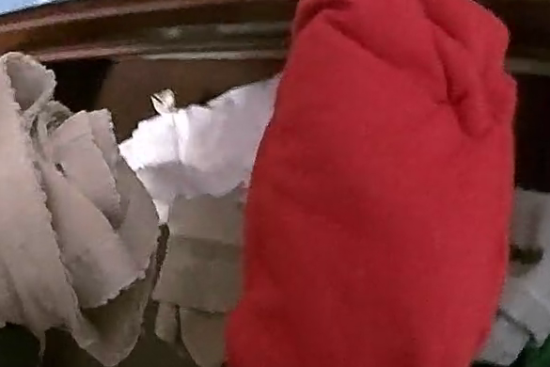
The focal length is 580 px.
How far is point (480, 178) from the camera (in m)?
0.105
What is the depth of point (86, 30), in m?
0.239
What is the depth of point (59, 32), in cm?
24.4
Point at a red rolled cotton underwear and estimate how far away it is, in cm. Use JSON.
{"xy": [375, 279], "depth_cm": 10.2}
